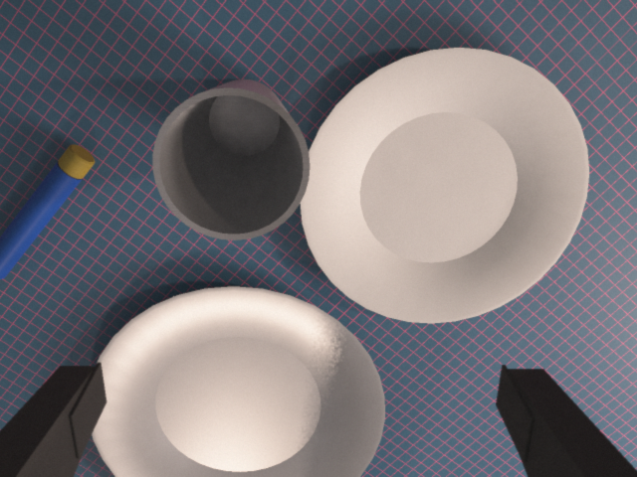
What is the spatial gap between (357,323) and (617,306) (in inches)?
7.07

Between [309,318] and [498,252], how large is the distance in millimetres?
130

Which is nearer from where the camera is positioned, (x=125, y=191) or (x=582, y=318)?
(x=125, y=191)

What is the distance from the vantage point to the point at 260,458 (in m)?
0.450

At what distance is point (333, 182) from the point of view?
362 mm

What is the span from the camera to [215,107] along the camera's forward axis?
0.348 meters

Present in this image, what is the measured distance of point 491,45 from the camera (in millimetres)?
349

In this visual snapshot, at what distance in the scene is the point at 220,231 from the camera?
271mm

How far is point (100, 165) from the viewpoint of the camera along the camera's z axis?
1.184 feet

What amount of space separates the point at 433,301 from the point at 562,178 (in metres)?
0.110

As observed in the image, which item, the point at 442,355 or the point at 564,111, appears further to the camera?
the point at 442,355

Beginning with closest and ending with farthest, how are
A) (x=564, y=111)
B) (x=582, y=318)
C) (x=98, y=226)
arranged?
(x=564, y=111), (x=98, y=226), (x=582, y=318)

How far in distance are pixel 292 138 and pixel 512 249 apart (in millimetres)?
177

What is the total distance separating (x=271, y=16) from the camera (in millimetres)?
335

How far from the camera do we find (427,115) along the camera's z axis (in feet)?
1.174

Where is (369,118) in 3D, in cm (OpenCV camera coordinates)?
(3.0, -7.0, 34.9)

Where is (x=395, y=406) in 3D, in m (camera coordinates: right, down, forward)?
(0.057, 0.125, 0.443)
